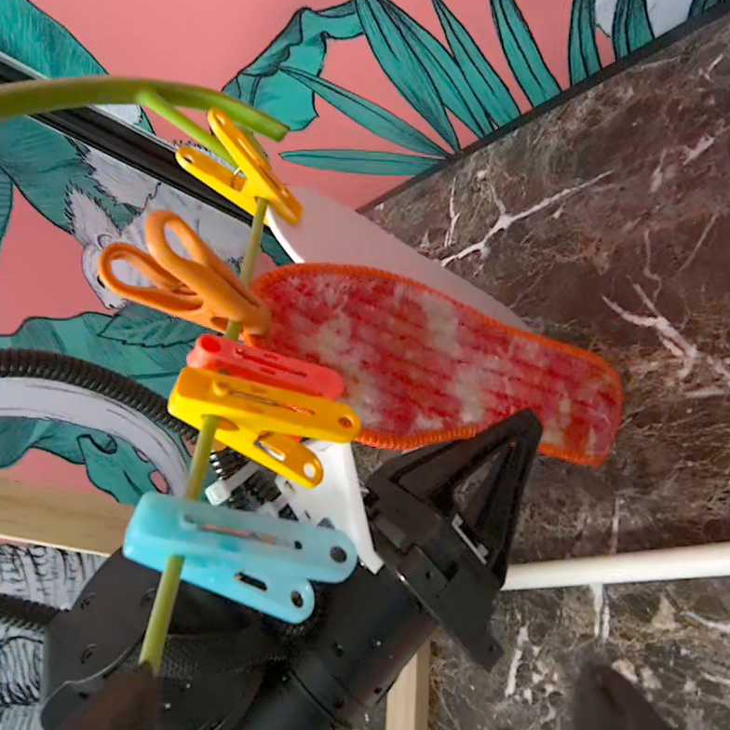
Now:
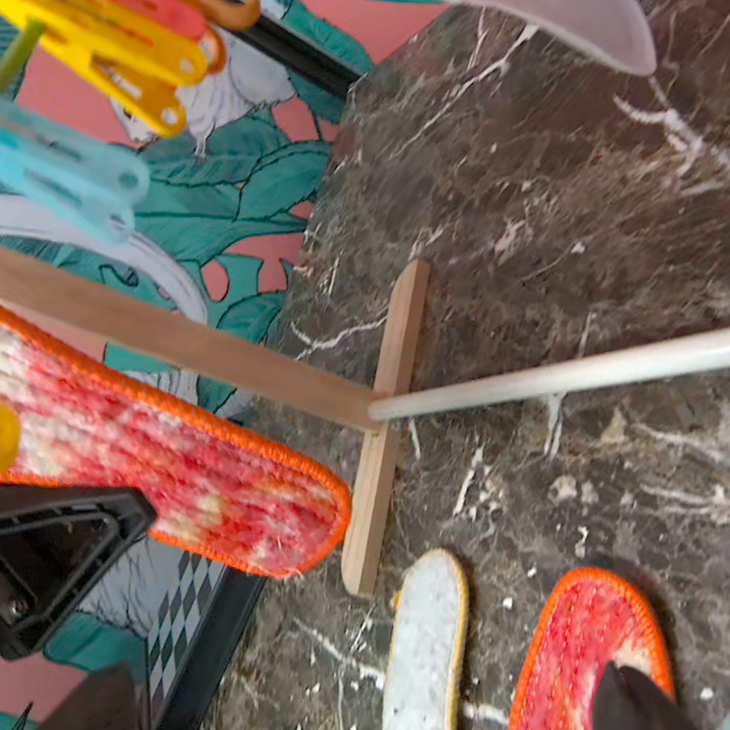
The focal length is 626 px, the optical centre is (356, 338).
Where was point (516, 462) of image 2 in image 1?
[566, 643]
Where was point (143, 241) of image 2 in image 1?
[121, 406]
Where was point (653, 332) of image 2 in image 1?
[684, 523]
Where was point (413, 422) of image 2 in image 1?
hidden
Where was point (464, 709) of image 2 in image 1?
out of view
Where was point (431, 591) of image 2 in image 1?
out of view
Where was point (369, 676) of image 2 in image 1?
out of view
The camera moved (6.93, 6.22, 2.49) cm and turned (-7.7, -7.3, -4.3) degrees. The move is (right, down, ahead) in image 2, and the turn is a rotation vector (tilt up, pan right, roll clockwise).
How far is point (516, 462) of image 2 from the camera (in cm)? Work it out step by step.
In image 1: (566, 643)
Lens distortion: small, but non-square pixels can throw off triangulation
Estimated depth ≈ 32.8 cm
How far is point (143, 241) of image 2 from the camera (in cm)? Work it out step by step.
In image 1: (121, 406)
Lens distortion: small
With the camera's turn undone = (121, 406) rotated by (7.7, 7.3, 4.3) degrees = (208, 306)
Parallax in x = 208 - 143 = 65 px
Pixels from centre = 208 - 356 = -148 px
Depth = (focal length × move right - pixels from centre × move ahead) / parallax = (626 × 6.93 - (-148) × 2.49) / 65 = (4338.18 - (-368.52)) / 65 = 4706.7 / 65 = 72.4 cm
